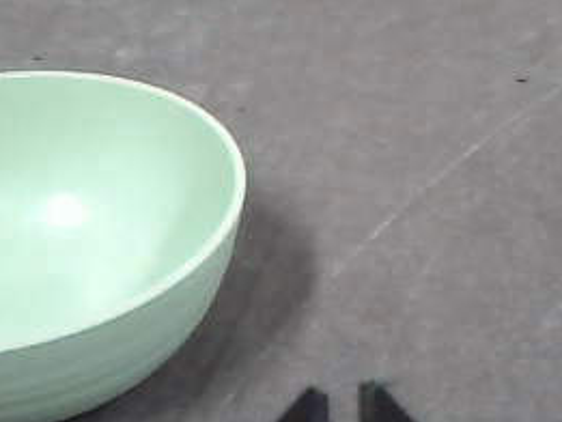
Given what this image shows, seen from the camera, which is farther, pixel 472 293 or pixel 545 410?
pixel 472 293

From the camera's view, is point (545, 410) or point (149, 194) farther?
point (149, 194)

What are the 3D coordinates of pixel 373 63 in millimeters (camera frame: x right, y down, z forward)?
(44, -70, 460)

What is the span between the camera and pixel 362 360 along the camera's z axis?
297 millimetres

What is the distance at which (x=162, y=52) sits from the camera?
467mm

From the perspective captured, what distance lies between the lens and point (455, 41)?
478mm

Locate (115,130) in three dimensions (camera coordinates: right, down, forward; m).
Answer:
(-0.056, -0.027, 0.330)

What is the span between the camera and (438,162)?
388 mm

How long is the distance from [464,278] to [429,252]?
0.057 feet

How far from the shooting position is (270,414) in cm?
28.0

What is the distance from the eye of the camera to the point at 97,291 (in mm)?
326

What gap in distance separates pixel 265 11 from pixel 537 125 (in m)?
0.165

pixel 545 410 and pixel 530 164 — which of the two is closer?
pixel 545 410

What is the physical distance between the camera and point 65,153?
13.32 inches

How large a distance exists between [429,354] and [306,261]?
0.196ft

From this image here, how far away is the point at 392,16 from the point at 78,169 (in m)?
0.226

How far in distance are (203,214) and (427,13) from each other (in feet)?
0.825

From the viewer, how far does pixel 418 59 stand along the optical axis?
465 millimetres

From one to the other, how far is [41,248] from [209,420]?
101 millimetres

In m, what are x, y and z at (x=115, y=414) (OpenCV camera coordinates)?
(-0.047, 0.058, 0.281)

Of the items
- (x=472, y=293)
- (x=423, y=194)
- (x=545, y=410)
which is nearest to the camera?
(x=545, y=410)

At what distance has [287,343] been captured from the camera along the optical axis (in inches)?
11.98

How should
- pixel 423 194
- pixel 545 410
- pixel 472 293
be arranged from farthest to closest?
pixel 423 194
pixel 472 293
pixel 545 410
